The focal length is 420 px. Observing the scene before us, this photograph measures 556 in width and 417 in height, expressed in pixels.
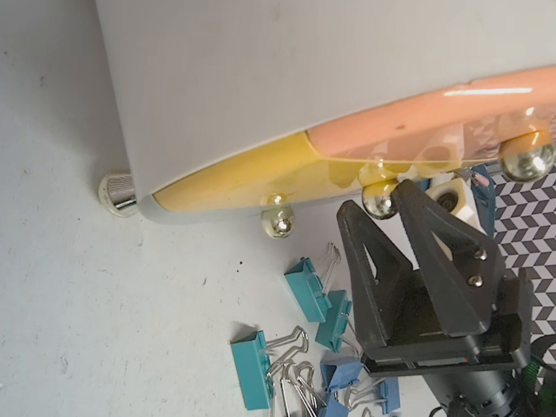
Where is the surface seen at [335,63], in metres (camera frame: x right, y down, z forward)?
(0.017, -0.037, 0.119)

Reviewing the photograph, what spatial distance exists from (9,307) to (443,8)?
229 mm

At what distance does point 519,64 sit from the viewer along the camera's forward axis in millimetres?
113

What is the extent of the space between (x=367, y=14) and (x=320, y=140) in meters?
0.033

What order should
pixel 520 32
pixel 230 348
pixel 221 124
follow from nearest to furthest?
pixel 520 32 < pixel 221 124 < pixel 230 348

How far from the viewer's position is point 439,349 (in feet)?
0.736

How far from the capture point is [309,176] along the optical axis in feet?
0.522

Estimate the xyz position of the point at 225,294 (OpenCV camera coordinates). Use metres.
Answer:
(-0.038, 0.064, 0.319)

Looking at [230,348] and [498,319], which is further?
[230,348]

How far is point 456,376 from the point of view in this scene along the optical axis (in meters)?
0.240

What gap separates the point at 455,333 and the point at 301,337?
0.605 ft

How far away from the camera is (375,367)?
258 millimetres

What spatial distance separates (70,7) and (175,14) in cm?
15.9

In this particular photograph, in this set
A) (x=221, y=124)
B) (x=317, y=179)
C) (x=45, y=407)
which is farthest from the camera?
(x=45, y=407)

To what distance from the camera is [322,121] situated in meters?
0.121

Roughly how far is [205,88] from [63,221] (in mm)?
148

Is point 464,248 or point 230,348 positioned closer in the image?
point 464,248

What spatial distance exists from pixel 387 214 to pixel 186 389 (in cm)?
17.7

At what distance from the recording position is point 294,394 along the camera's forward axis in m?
0.357

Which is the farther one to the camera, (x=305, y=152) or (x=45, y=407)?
(x=45, y=407)

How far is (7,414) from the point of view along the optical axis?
20.6 centimetres

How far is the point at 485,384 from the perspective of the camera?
0.785 feet

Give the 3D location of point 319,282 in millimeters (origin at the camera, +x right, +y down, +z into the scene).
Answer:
(41, 67, 388)
